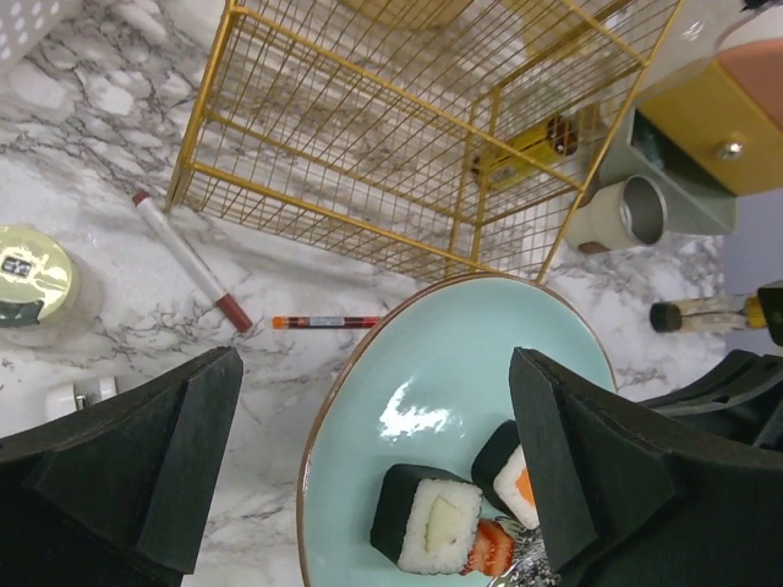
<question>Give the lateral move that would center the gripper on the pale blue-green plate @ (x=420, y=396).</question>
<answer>right by 19 mm</answer>
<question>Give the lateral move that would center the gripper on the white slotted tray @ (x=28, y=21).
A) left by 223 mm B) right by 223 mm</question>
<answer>A</answer>
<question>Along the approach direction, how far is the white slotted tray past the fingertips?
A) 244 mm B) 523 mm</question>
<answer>A</answer>
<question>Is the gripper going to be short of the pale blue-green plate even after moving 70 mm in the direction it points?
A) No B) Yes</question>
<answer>A</answer>
